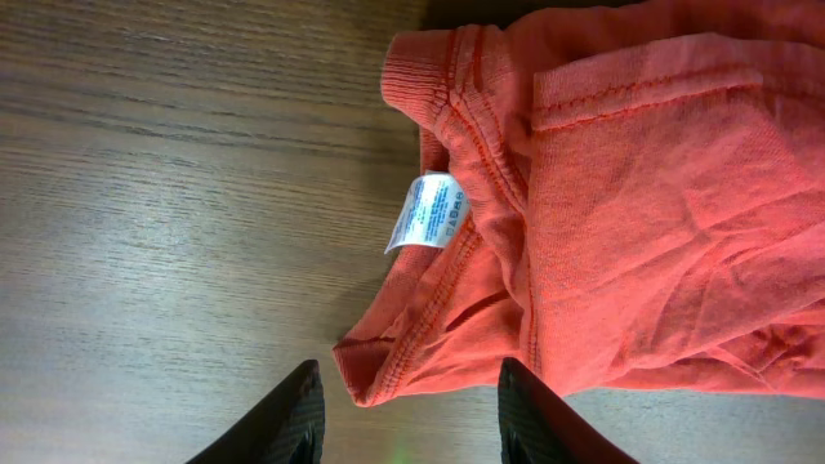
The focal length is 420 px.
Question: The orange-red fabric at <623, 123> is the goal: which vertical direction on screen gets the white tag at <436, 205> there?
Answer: up

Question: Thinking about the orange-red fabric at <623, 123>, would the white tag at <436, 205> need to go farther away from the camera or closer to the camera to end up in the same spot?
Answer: closer

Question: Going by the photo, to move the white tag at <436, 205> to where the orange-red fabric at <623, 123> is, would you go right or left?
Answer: right

